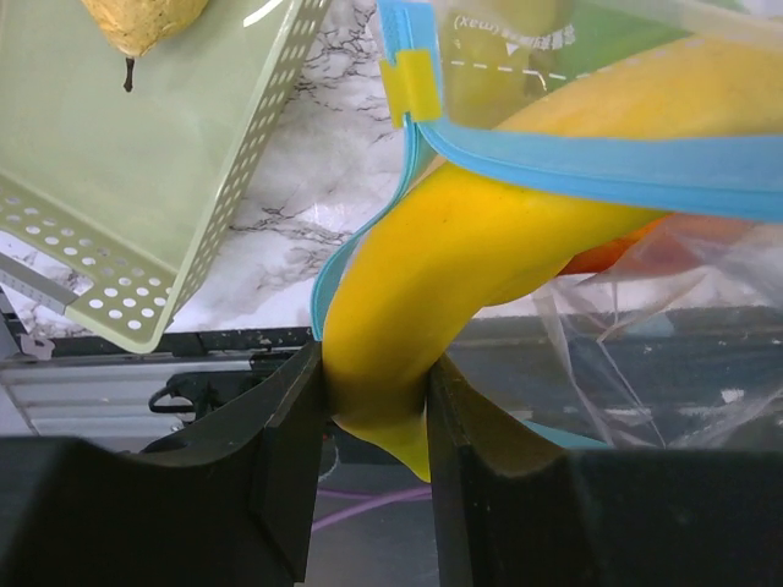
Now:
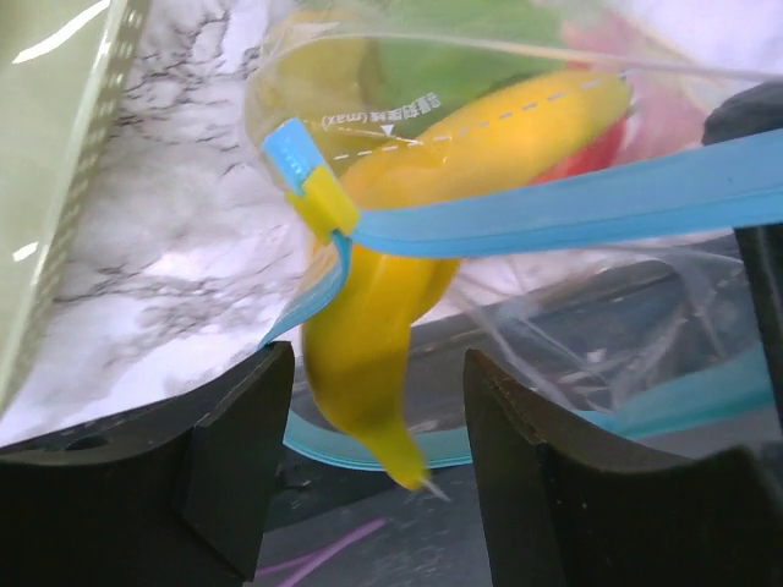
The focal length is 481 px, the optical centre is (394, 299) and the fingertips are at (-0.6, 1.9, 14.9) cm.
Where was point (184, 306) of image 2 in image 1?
[323, 252]
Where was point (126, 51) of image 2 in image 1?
[309, 27]
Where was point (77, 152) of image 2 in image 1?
[253, 112]
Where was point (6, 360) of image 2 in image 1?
[184, 266]
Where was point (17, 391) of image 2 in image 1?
[192, 293]
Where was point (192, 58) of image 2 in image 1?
[364, 35]
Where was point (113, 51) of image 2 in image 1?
[293, 28]
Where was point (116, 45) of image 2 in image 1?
[297, 23]
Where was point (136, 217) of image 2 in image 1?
[298, 169]
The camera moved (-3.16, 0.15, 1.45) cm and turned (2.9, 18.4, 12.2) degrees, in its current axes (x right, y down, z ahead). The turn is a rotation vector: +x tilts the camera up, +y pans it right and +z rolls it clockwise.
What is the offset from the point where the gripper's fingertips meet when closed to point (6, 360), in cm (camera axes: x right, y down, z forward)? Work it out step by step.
Match in image 1: (184, 266)
Lens distortion: too large to triangulate
Depth by eye ≈ 22.3 cm
Right of the camera ≈ -18.3 cm
Down from the camera ≈ 2.9 cm
From the fingertips = (right, down, depth) − fingertips = (-18.3, 2.9, 22.3) − (-0.6, 1.9, 14.9) = (-17.7, 1.0, 7.4) cm
Between the fingers? no
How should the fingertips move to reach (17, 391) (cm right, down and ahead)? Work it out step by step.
Match in image 1: (192, 293)
Lens distortion: small, but the parallax is too slight for a reliable depth
Depth by eye ≈ 28.8 cm
Right of the camera ≈ -22.9 cm
Down from the camera ≈ 5.6 cm
From the fingertips = (right, down, depth) − fingertips = (-22.9, 5.6, 28.8) − (-0.6, 1.9, 14.9) = (-22.3, 3.7, 13.9) cm
Between the fingers? no
